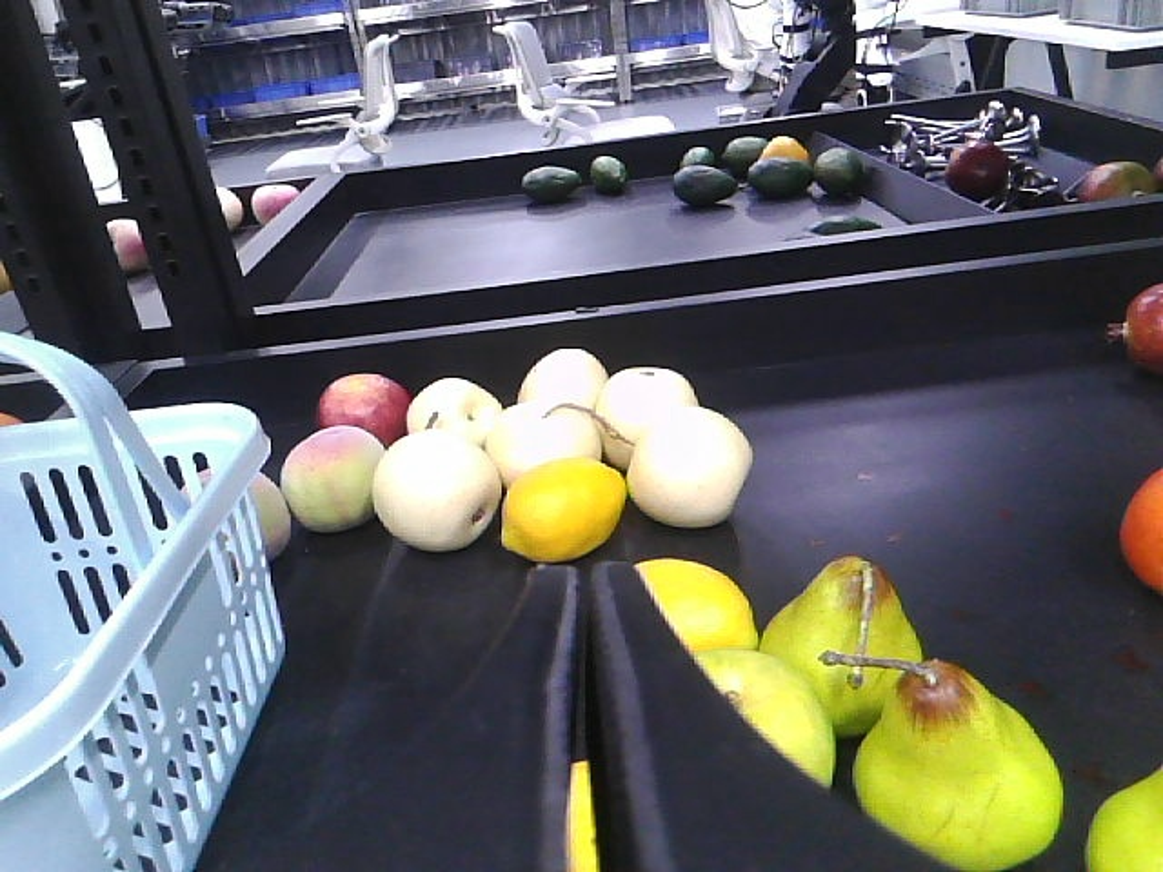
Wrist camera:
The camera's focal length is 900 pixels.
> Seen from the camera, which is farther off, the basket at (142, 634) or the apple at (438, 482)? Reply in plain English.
Ranking the basket at (142, 634) and the apple at (438, 482) by depth, the farther comes out as the apple.
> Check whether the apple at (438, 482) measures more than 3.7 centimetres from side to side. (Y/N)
Y
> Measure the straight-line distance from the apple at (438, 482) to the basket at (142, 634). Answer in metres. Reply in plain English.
The apple at (438, 482) and the basket at (142, 634) sit about 0.264 metres from each other.
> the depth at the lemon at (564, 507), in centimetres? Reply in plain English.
Along the camera's viewing axis, the lemon at (564, 507) is 57.1 centimetres out.
